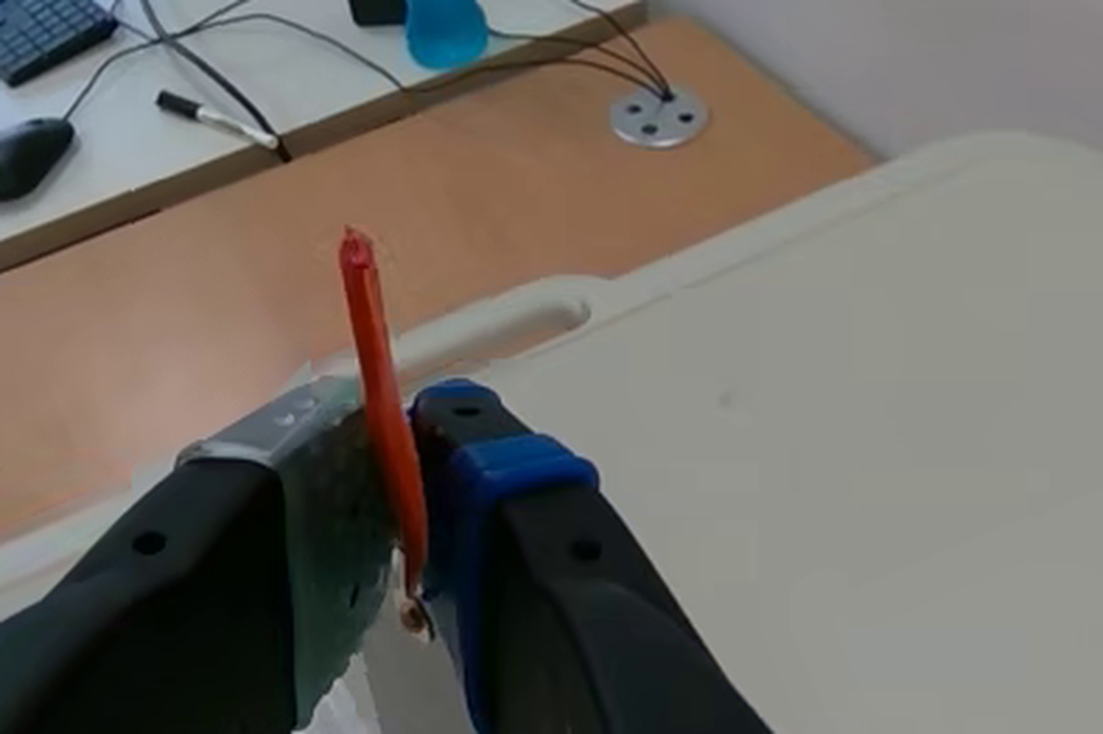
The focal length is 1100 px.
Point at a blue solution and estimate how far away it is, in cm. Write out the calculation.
Pixel: (449, 37)
Endpoints: (410, 9), (480, 9)
Apparent size = 480 - 410 = 70 px
True size ≈ 5.8 cm
Distance from the camera = focal length * true size / apparent size = 1100 * 5.8 / 70 = 91.1 cm
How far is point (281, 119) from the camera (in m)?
0.885
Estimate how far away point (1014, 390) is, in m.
0.370
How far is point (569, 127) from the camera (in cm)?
85.5
